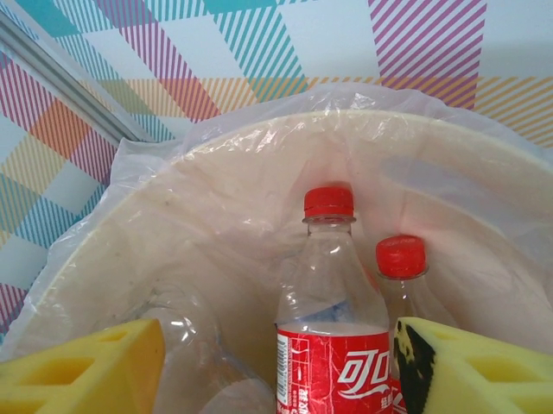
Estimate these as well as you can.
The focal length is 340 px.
Query: I'd like to know which is nearer the camera: the spot at pixel [404, 275] or the red-labelled bottle @ [333, 346]. Reply in plain English.
Result: The red-labelled bottle @ [333, 346], it seems.
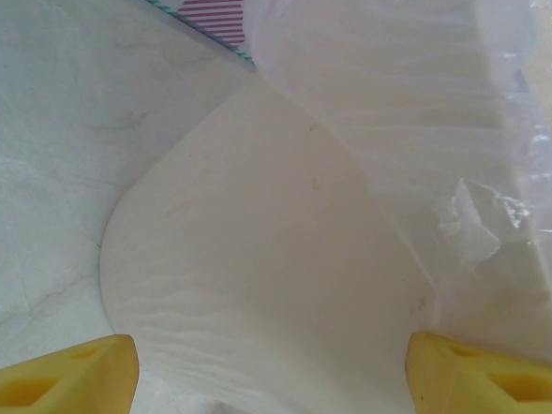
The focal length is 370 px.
Query: I'd like to know which is nearer the camera: the spot at pixel [95, 307] or the spot at pixel [504, 287]. Reply in plain English.
Result: The spot at pixel [504, 287], it seems.
